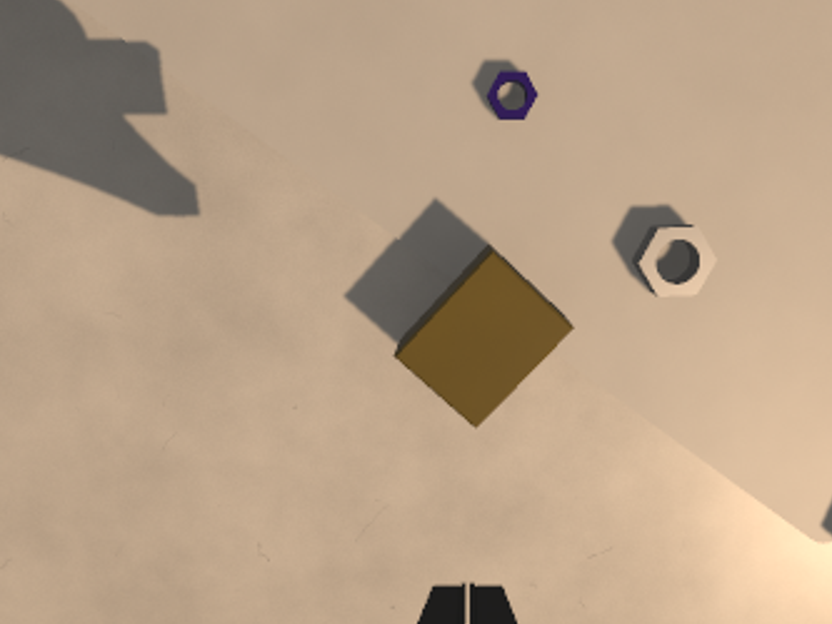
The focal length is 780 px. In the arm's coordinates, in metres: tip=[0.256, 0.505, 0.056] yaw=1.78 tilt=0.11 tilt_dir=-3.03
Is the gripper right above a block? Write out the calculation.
Block: pixel (483, 338)
Spot straight below the gripper: (465, 409)
Error right in the picture ≈ 0.007 m
Error up in the picture ≈ 0.036 m
Picture right, in the arm's axes = (cos(yaw), sin(yaw)) = (cos(1.78), sin(1.78)) = (-0.208, 0.978)
Picture up, in the arm's axes = (-sin(yaw), cos(yaw)) = (-0.978, -0.208)
Move = error right × picture right + error up × picture up = 0.007 × (-0.208, 0.978) + 0.036 × (-0.978, -0.208) = (-0.037, -0.001) m
Goal = tip + move = (0.256, 0.505) + (-0.037, -0.001) = (0.219, 0.504) m
Distance to move = √((-0.037)² + (-0.001)²) = 0.037 m
Lined up (within 0.02 m)? 0.037 ≥ 0.02, so no
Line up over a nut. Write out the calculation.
Nut: pixel (693, 270)
Spot straight below the gripper: (465, 409)
Error right in the picture ≈ 0.087 m
Error up in the picture ≈ 0.059 m
Picture right, in the arm's axes = (cos(yaw), sin(yaw)) = (cos(1.78), sin(1.78)) = (-0.208, 0.978)
Picture up, in the arm's axes = (-sin(yaw), cos(yaw)) = (-0.978, -0.208)
Move = error right × picture right + error up × picture up = 0.087 × (-0.208, 0.978) + 0.059 × (-0.978, -0.208) = (-0.076, 0.073) m
Goal = tip + move = (0.256, 0.505) + (-0.076, 0.073) = (0.180, 0.578) m
Distance to move = √((-0.076)² + 0.073²) = 0.105 m
Lined up before the move (within 0.02 m)? 0.105 ≥ 0.02, so no
